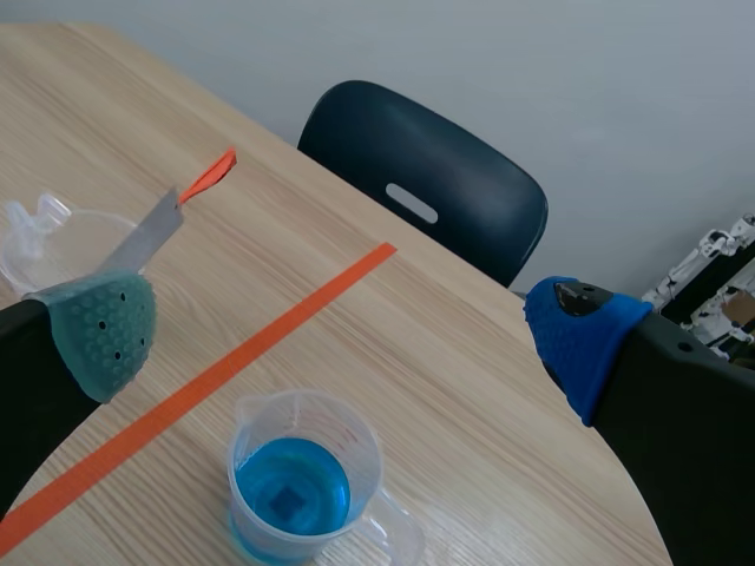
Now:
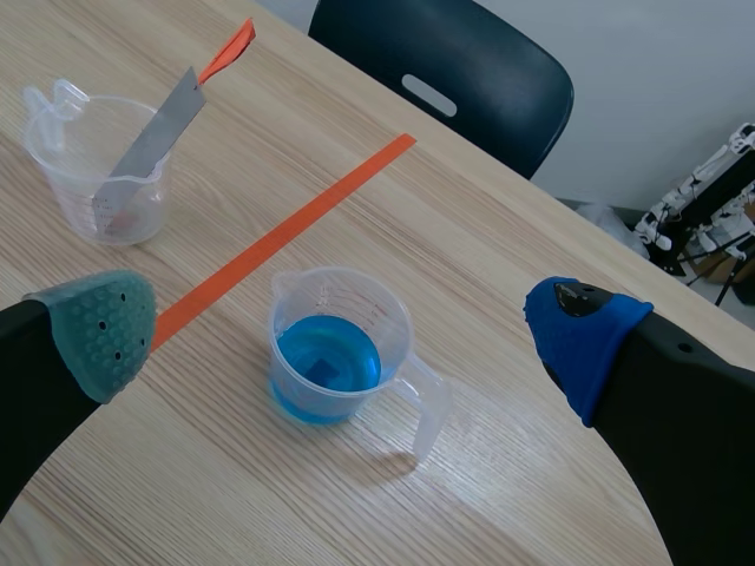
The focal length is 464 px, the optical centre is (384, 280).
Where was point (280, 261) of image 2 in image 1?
[251, 374]
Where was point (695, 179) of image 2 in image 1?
[671, 280]
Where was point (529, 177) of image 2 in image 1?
[507, 285]
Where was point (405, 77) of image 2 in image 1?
[389, 185]
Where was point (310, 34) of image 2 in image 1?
[299, 148]
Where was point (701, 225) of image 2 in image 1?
[682, 324]
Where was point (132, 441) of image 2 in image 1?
out of view
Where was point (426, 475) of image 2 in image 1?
out of view
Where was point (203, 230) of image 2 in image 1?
[174, 341]
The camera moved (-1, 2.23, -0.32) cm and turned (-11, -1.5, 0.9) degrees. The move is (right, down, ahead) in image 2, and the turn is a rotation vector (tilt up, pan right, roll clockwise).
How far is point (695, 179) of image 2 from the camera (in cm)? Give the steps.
Match in image 1: (671, 280)
Lens distortion: small
With the camera's turn undone = (671, 280) rotated by (11, 1.5, -0.9) degrees = (693, 184)
Shift in y = 184 - 179 = 5 px, too small to triangulate
Depth by eye: about 158.2 cm
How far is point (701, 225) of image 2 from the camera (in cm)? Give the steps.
Match in image 1: (682, 324)
Lens distortion: small
With the camera's turn undone = (682, 324) rotated by (11, 1.5, -0.9) degrees = (700, 230)
Shift in y = 230 - 225 = 5 px, too small to triangulate
Depth by eye: about 176.8 cm
